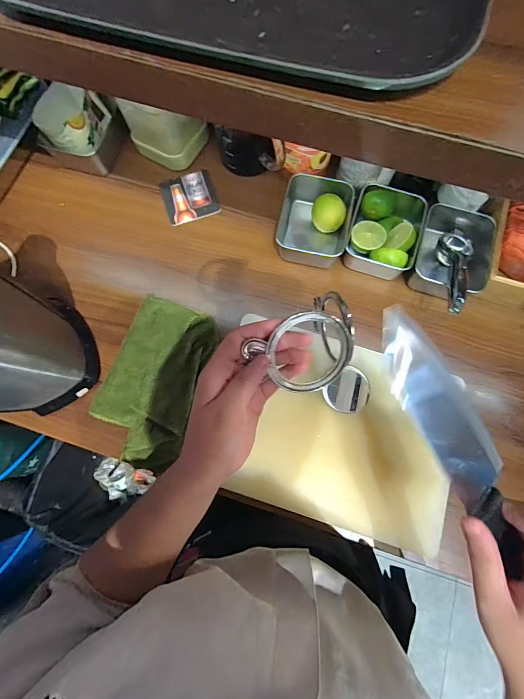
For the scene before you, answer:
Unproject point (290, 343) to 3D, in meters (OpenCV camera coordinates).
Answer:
(0.023, -0.006, 0.269)

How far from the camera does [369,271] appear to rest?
530mm

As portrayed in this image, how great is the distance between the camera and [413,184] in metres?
0.522

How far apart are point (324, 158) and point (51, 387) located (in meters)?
0.526

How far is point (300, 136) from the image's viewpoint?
22.3cm

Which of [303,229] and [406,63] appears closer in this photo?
[406,63]

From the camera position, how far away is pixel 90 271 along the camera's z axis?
559mm

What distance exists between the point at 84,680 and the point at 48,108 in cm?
71.5

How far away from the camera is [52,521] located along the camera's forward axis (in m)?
0.855

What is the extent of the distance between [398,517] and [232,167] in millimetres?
596

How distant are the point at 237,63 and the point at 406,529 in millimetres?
532

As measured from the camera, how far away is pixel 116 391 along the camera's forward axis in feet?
1.612

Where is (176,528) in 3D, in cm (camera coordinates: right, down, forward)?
(-6.9, 14.5, 28.0)

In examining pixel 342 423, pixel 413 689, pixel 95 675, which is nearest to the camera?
pixel 95 675

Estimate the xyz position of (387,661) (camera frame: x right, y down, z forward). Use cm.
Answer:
(9.0, 22.2, 24.2)

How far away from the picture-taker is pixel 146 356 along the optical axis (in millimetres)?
497

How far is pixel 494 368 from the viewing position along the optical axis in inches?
19.81

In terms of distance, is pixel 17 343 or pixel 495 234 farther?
pixel 495 234

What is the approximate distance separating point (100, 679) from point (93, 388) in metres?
0.377

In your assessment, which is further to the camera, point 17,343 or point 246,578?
point 17,343

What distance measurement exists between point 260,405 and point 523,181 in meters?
0.245

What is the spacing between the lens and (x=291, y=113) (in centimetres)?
21.2

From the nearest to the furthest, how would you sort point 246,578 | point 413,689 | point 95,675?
point 95,675 < point 413,689 < point 246,578
